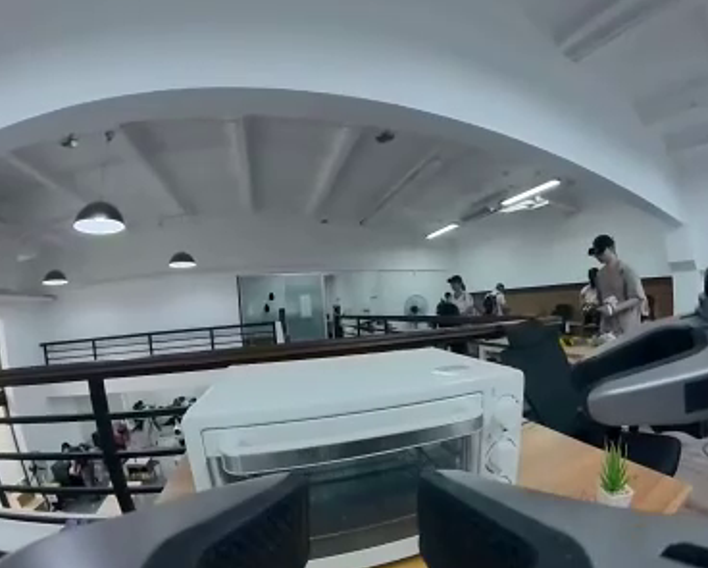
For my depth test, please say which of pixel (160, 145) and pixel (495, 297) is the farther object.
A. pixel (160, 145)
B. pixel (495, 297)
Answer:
B. pixel (495, 297)
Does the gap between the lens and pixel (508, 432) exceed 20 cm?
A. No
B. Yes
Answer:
B. Yes
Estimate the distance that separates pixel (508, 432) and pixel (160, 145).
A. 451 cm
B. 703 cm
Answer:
A. 451 cm
